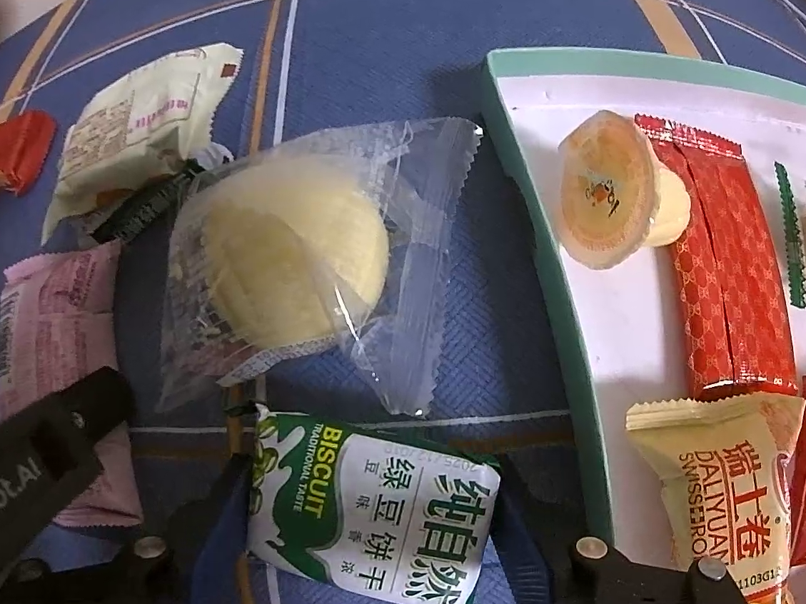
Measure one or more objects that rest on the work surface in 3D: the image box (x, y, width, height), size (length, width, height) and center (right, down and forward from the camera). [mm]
1. round bread in plastic: [201, 156, 188, 194], [49, 46, 39], [-28, -10, 122] mm

